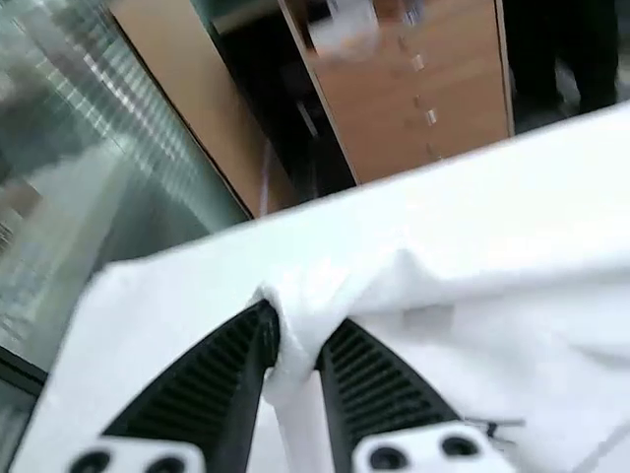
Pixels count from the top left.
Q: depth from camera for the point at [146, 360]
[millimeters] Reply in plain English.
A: Estimated at 488 mm.
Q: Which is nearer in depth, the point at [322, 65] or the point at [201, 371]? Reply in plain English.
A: That's the point at [201, 371].
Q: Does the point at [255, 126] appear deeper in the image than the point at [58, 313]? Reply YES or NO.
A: YES
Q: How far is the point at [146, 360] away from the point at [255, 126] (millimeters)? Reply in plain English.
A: They're about 1133 mm apart.
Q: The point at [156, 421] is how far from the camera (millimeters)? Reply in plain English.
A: Looks like 83 mm.
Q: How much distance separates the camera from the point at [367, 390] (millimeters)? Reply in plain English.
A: Estimated at 92 mm.
